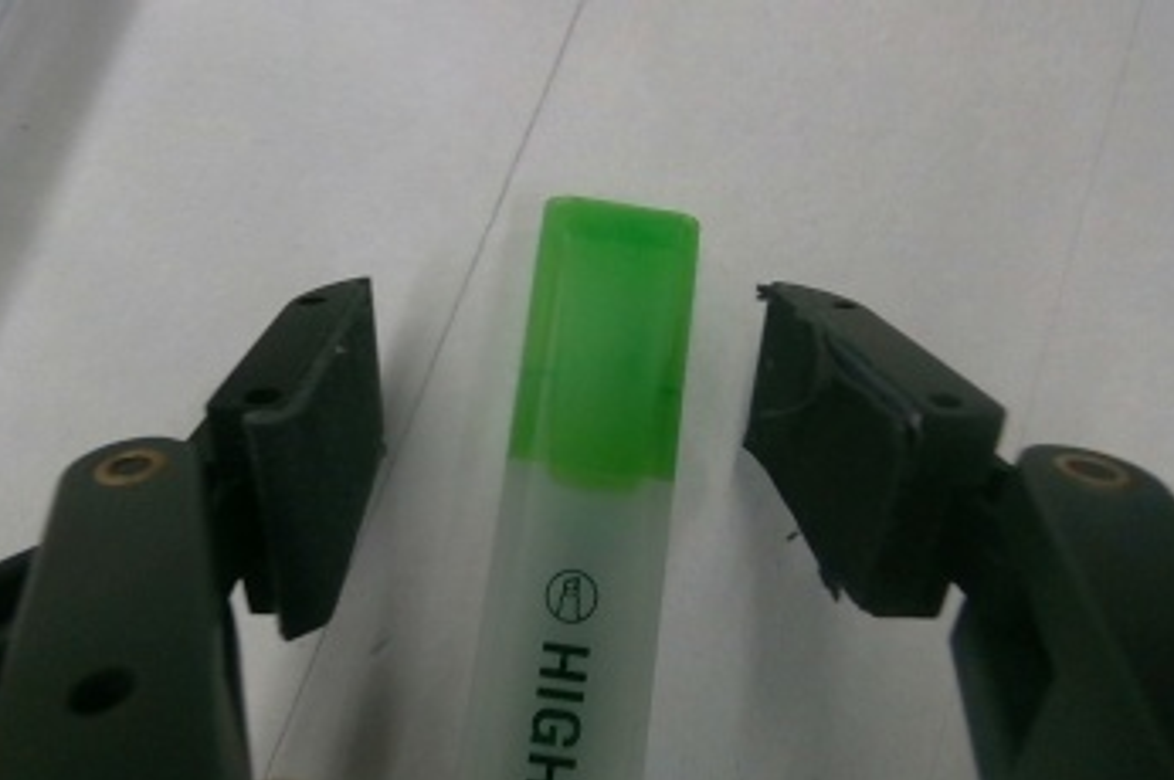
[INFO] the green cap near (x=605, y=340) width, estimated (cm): 2.2
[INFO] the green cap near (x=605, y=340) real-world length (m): 0.041
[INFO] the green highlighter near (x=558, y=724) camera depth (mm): 95
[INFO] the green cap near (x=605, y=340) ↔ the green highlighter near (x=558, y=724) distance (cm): 5.1
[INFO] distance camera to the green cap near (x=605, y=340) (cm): 10.3
